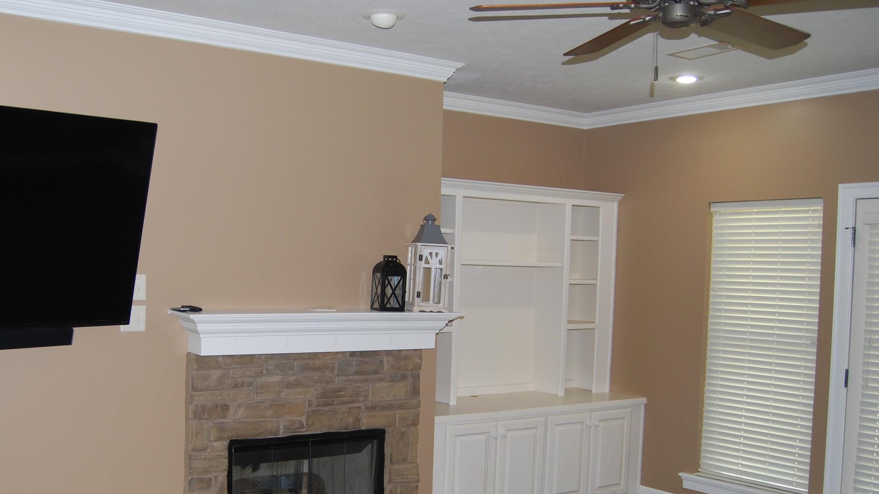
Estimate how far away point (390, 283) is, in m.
4.646
